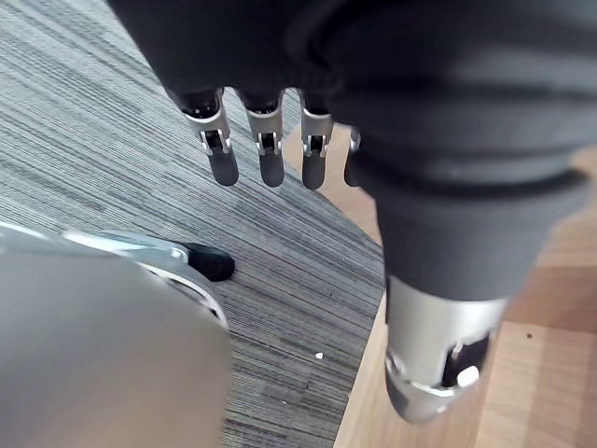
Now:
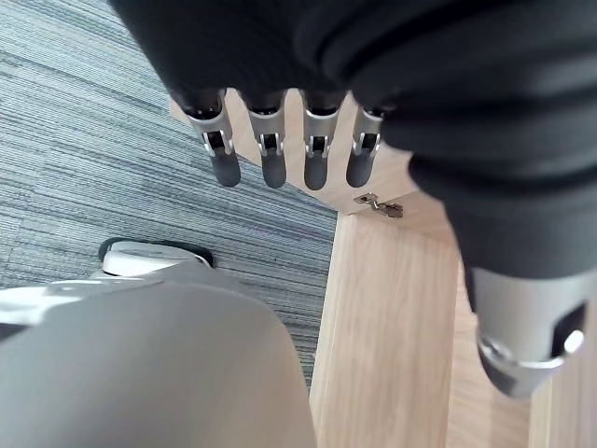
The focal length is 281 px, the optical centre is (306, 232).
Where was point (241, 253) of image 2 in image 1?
[303, 282]
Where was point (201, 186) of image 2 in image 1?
[282, 215]
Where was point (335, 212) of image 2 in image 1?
hidden
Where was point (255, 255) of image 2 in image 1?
[314, 286]
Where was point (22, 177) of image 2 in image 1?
[144, 180]
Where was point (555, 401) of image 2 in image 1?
out of view
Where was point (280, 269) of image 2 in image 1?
[333, 304]
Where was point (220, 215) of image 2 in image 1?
[293, 244]
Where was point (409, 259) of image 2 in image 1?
hidden
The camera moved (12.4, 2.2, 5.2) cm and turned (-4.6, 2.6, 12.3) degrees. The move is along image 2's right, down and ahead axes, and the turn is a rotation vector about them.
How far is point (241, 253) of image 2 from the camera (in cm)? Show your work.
Same point in image 1: (303, 282)
Lens distortion: small
With the camera's turn undone = (303, 282) rotated by (4.6, -2.6, -12.3) degrees = (299, 260)
Shift in x = 299 − 241 = 58 px
Pixels from centre = 299 − 306 = -7 px
Depth = (focal length × move right − pixels from centre × move ahead) ÷ shift = (281 × 12.4 − (-7) × 5.2) ÷ 58 = (3484.4 − (-36.4)) ÷ 58 = 3520.8 ÷ 58 = 60.7 cm
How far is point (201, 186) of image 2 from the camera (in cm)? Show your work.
Same point in image 1: (282, 215)
Lens distortion: small
With the camera's turn undone = (282, 215) rotated by (4.6, -2.6, -12.3) degrees = (263, 199)
Shift in x = 263 − 201 = 62 px
Pixels from centre = 263 − 306 = -43 px
Depth = (focal length × move right − pixels from centre × move ahead) ÷ shift = (281 × 12.4 − (-43) × 5.2) ÷ 62 = (3484.4 − (-223.6)) ÷ 62 = 3708 ÷ 62 = 59.8 cm
